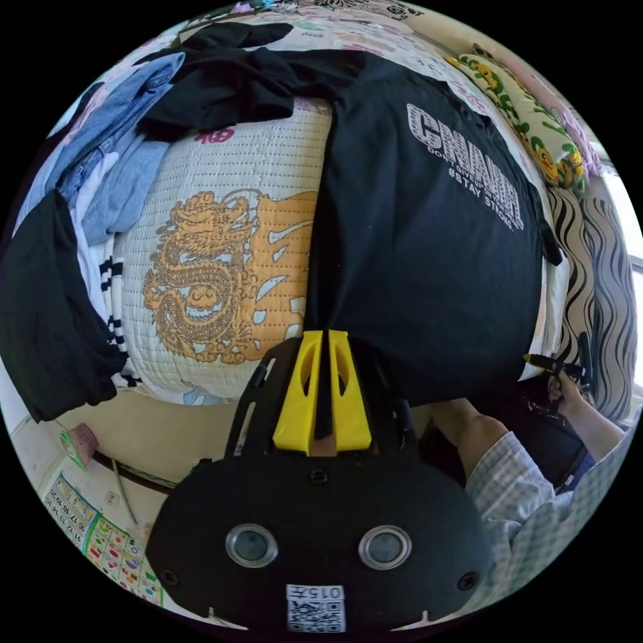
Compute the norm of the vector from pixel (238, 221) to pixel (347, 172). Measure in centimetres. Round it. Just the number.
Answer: 12
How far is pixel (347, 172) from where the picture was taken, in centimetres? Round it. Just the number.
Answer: 15
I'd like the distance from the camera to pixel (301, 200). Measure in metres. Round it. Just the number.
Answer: 0.16
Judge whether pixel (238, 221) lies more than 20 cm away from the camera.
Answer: No
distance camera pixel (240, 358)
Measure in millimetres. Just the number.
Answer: 172
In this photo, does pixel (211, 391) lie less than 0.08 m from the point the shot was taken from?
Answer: No
